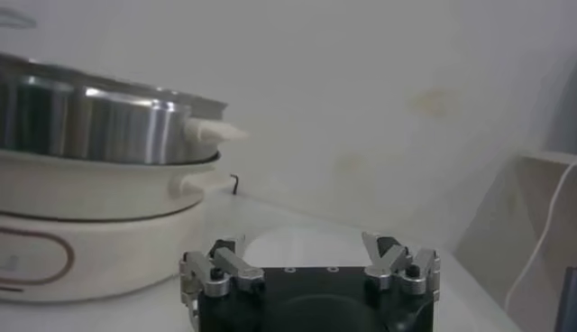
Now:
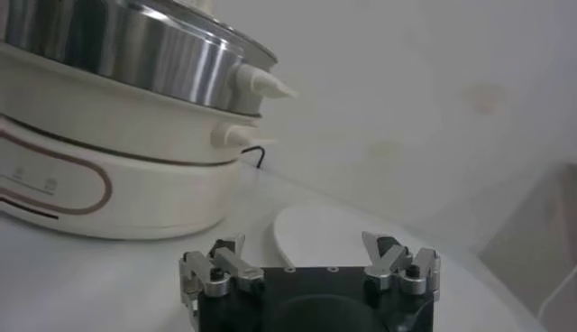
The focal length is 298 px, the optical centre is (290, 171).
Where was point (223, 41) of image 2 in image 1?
[168, 104]
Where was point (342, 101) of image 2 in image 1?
[305, 122]
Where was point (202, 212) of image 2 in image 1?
[170, 259]
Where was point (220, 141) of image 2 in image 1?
[176, 192]
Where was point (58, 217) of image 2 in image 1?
[22, 290]
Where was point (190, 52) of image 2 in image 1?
[139, 121]
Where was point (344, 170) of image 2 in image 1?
[315, 187]
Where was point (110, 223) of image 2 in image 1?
[77, 286]
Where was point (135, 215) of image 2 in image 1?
[102, 275]
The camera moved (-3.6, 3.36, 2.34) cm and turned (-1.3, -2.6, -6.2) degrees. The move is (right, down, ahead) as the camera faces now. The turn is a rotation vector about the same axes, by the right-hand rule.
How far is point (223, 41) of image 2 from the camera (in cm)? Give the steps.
Match in image 1: (168, 104)
Lens distortion: small
With the camera's turn undone = (168, 104) rotated by (1.3, 2.6, 6.2) degrees = (191, 86)
Shift in y = 86 - 41 = 45 px
Pixels from centre = 86 - 171 = -85 px
Depth = (focal length × move down - pixels from centre × move ahead) / shift = (298 × 3.36 - (-85) × 2.34) / 45 = (1001.28 - (-198.9)) / 45 = 1200.18 / 45 = 26.7 cm
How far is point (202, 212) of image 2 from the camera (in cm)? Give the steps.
Match in image 1: (170, 259)
Lens distortion: small
With the camera's turn undone = (170, 259) rotated by (1.3, 2.6, 6.2) degrees = (178, 238)
Shift in y = 238 - 212 = 26 px
Pixels from centre = 238 - 171 = 67 px
Depth = (focal length × move down - pixels from centre × move ahead) / shift = (298 × 3.36 - 67 × 2.34) / 26 = (1001.28 - 156.78) / 26 = 844.5 / 26 = 32.5 cm
